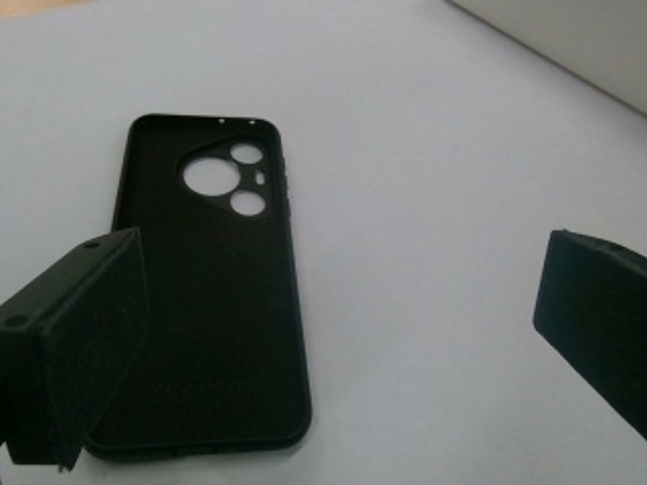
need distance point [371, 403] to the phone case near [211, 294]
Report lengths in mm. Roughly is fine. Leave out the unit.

79

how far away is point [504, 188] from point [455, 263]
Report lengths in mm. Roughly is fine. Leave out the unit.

73

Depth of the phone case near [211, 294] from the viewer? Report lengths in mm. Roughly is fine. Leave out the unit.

184

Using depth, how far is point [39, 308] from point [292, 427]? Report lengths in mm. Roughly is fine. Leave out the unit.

115

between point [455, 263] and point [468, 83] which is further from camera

point [468, 83]

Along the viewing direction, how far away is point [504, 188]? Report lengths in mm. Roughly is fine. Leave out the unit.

268

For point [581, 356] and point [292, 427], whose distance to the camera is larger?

point [292, 427]

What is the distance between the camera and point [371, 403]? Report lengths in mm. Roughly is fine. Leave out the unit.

173

